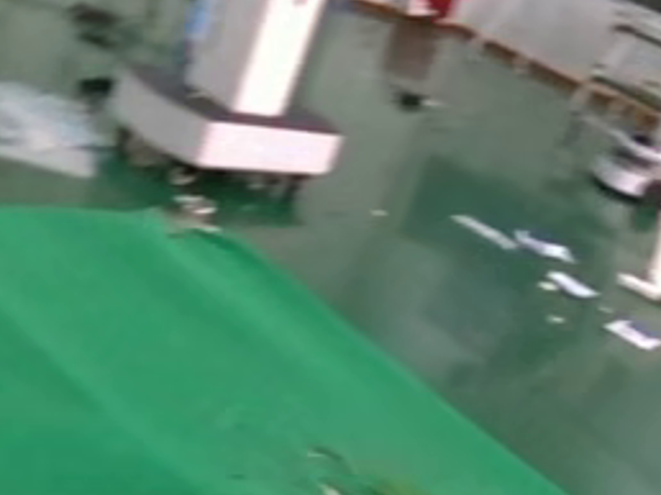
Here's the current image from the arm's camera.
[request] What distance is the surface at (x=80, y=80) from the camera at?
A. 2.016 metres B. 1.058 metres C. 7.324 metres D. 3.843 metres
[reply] D. 3.843 metres
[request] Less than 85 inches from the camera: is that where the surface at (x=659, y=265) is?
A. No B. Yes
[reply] A. No
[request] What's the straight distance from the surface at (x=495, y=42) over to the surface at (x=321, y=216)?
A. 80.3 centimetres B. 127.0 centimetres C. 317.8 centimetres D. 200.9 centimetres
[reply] C. 317.8 centimetres
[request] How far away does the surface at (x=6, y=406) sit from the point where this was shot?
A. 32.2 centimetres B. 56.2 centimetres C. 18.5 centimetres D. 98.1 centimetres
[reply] B. 56.2 centimetres
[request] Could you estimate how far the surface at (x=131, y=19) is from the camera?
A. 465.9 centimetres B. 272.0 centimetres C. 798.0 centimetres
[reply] A. 465.9 centimetres
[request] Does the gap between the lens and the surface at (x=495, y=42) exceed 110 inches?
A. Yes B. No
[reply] A. Yes
